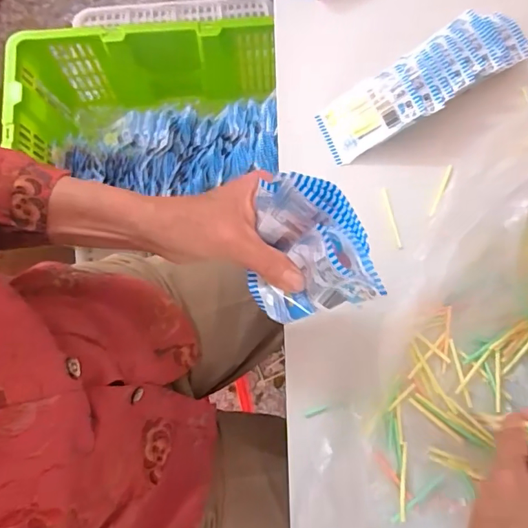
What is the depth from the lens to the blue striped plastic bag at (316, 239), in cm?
29.4
